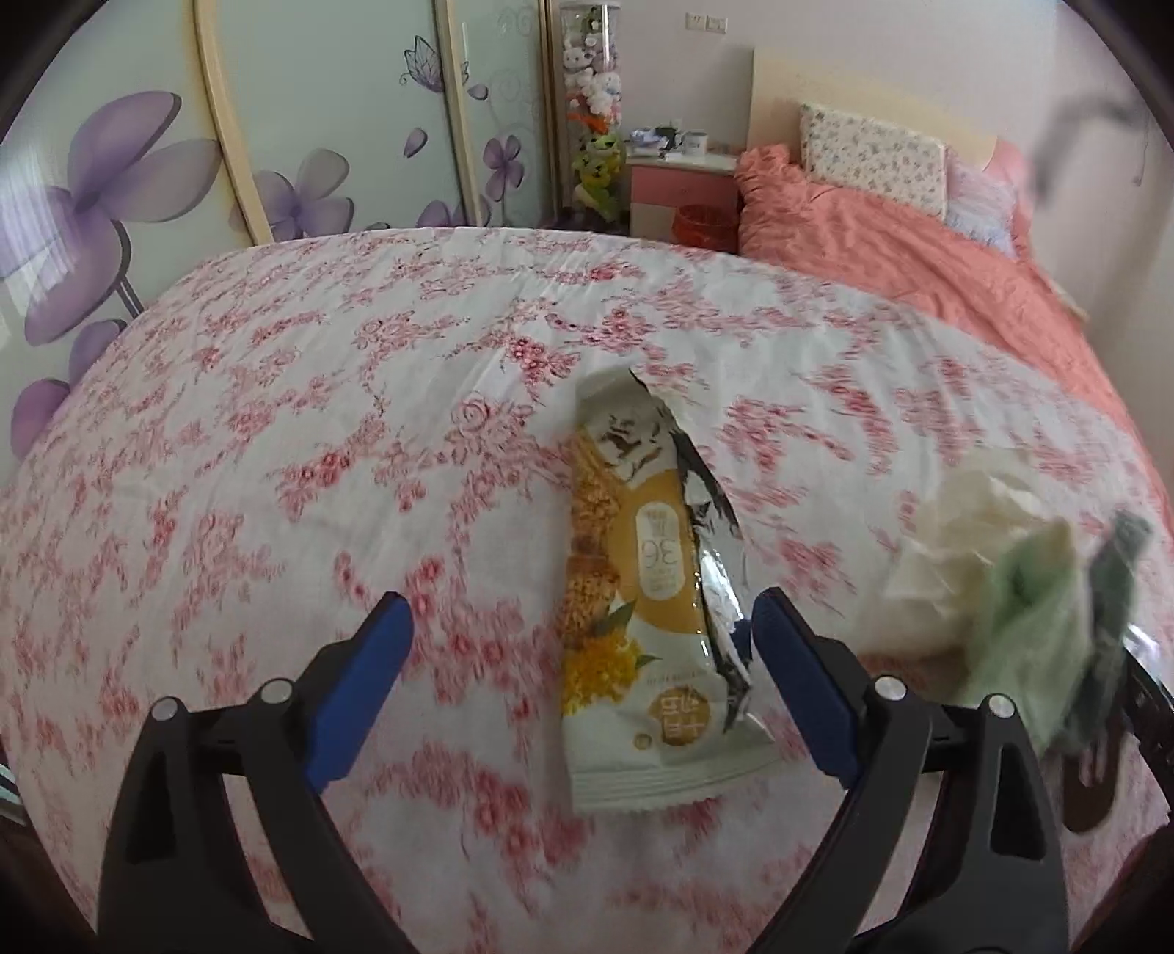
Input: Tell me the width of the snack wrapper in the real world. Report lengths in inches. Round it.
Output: 2 in.
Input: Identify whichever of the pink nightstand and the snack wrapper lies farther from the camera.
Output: The pink nightstand.
